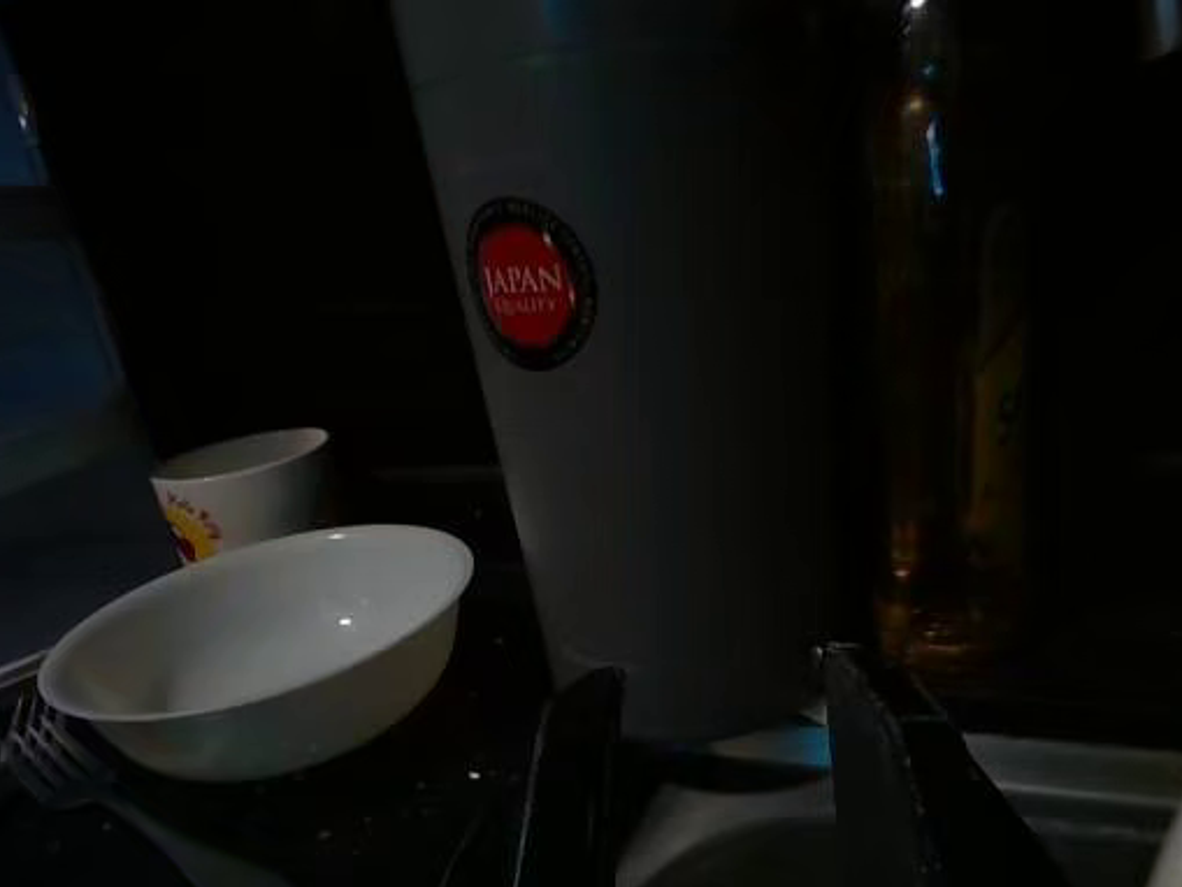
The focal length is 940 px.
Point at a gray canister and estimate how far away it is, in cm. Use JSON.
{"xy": [621, 149], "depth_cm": 25.1}
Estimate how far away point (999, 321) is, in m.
0.302
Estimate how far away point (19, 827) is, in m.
0.325
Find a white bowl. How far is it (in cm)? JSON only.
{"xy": [256, 662], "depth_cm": 39.2}
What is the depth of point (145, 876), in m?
0.290
